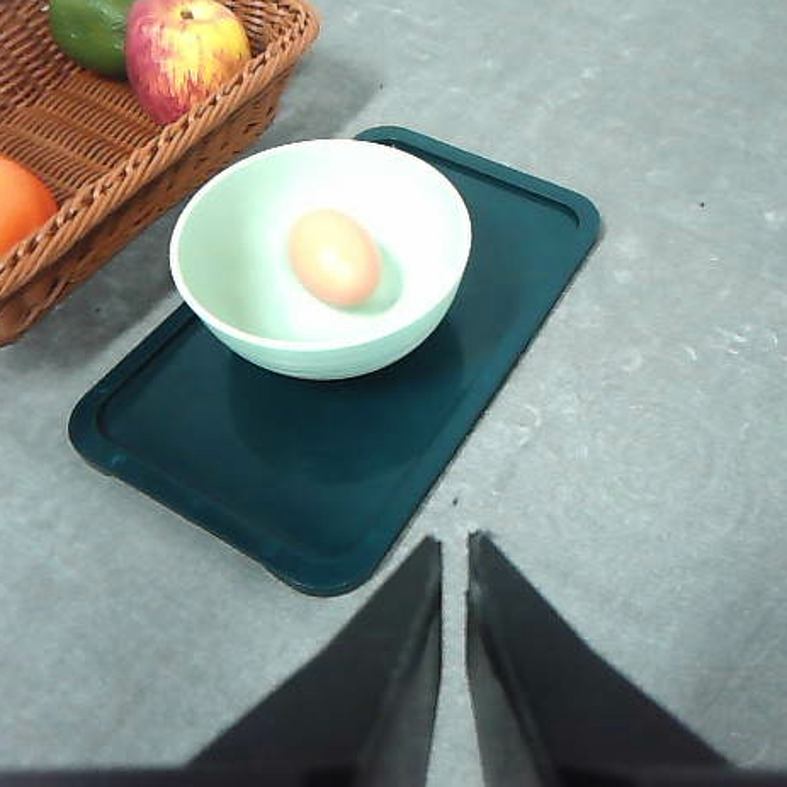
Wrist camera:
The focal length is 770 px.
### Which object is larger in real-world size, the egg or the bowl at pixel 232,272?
the bowl

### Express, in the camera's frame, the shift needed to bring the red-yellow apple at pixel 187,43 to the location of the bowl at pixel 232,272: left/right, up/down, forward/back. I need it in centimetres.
3.7 cm right, 13.0 cm down, 4.8 cm back

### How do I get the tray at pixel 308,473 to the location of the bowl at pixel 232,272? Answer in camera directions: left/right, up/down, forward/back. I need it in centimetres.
4.1 cm left, 9.3 cm up, 2.3 cm forward

